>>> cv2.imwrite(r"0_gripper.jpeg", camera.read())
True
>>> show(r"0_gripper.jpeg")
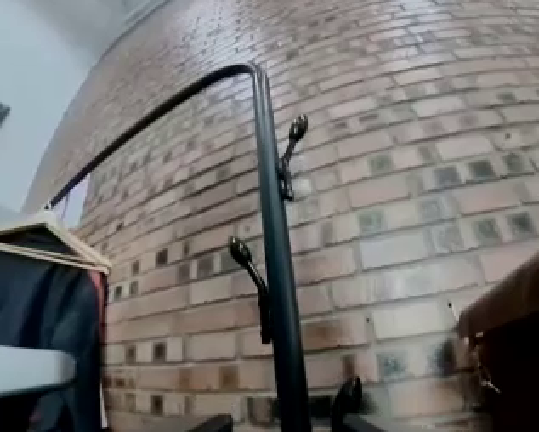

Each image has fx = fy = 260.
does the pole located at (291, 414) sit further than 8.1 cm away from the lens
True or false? True
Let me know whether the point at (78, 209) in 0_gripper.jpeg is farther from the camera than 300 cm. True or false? False
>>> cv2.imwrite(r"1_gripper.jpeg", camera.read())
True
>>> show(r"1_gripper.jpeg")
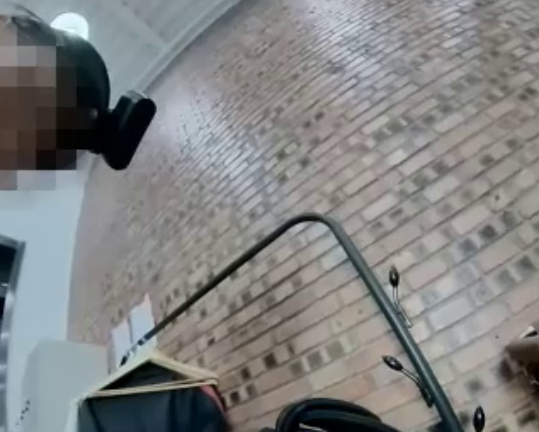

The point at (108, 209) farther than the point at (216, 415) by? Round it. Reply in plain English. Behind the point at (216, 415), at a greater camera distance, sits the point at (108, 209), by 160 cm.
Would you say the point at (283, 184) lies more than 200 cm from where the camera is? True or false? False
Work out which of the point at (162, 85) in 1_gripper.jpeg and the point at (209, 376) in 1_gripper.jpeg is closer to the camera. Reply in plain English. Of the point at (162, 85) in 1_gripper.jpeg and the point at (209, 376) in 1_gripper.jpeg, the shallower in depth is the point at (209, 376) in 1_gripper.jpeg.
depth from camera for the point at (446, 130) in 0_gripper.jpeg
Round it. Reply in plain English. Measured from the camera, the point at (446, 130) in 0_gripper.jpeg is 47 cm away.
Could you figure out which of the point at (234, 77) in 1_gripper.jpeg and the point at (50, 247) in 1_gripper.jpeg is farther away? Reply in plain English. Of the two, the point at (234, 77) in 1_gripper.jpeg and the point at (50, 247) in 1_gripper.jpeg, the farther is the point at (50, 247) in 1_gripper.jpeg.
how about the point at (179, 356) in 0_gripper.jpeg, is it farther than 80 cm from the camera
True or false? False
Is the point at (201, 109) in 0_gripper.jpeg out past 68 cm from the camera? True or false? True
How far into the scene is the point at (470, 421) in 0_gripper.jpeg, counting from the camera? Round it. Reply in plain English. The estimated depth of the point at (470, 421) in 0_gripper.jpeg from the camera is 23 cm.
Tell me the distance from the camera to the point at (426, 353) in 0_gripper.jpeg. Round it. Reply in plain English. The camera sees the point at (426, 353) in 0_gripper.jpeg at a depth of 31 cm.
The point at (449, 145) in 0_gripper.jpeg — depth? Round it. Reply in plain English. The point at (449, 145) in 0_gripper.jpeg is at a depth of 45 cm.
